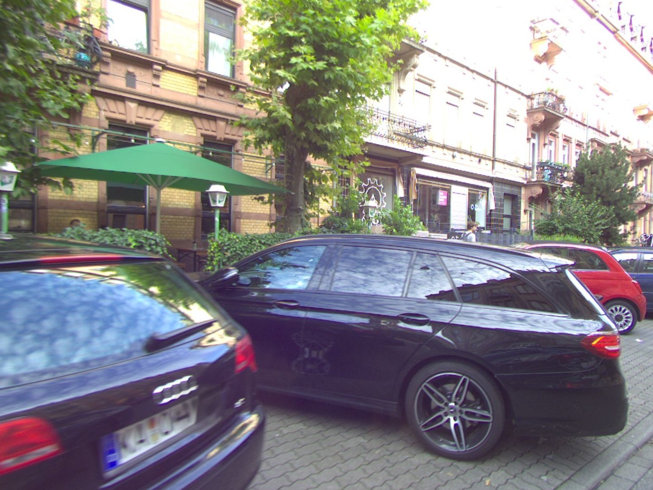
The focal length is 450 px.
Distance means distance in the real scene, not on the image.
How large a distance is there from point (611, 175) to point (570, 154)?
487 cm

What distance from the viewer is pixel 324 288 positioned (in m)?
3.53

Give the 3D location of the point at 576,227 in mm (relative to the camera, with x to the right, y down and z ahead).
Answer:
(11947, -817, 21507)

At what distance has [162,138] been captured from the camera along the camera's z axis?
9442 mm

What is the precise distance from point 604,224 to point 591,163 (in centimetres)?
354

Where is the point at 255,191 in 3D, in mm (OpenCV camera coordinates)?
(-1762, -1273, 11134)

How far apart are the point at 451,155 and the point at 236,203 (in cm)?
1065

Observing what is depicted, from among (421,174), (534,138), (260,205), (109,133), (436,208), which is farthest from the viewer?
(534,138)

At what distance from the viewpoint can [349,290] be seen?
3.46m

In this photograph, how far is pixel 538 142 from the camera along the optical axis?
81.7 ft

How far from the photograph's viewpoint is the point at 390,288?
193 inches

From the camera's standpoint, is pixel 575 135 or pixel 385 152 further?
pixel 575 135

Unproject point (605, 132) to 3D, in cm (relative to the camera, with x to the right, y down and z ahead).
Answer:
(1905, -739, 3069)

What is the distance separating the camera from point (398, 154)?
650 inches

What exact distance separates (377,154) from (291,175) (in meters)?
6.62

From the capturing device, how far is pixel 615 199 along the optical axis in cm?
2248

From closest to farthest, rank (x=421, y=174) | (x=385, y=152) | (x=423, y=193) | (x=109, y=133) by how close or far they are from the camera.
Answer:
(x=109, y=133) < (x=385, y=152) < (x=421, y=174) < (x=423, y=193)

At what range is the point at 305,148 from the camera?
10.3 m

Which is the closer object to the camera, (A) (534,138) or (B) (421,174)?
(B) (421,174)

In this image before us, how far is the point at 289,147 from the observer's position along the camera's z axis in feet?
33.1

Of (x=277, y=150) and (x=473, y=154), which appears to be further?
(x=473, y=154)

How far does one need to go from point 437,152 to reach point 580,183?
985 centimetres

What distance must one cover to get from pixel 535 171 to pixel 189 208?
20.6 metres
